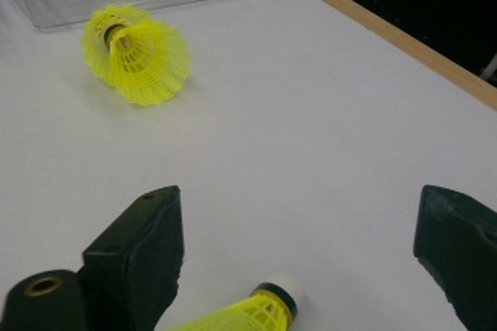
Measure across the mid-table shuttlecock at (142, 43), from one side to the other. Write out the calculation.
Physical size ≈ 6.7 cm
Edge pixels: (110, 85), (160, 20)
Size in pixels = sqrt((160 - 110)^2 + (85 - 20)^2) = 82 px
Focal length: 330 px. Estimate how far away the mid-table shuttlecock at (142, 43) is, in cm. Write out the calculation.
Depth = focal length * physical size / size in pixels = 330 * 6.7 / 82 = 27.0 cm
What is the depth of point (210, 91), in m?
0.299
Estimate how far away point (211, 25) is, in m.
0.368
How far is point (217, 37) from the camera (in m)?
0.355
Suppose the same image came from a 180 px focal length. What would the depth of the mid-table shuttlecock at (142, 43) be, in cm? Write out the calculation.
Depth = focal length * physical size / size in pixels = 180 * 6.7 / 82 = 14.7 cm
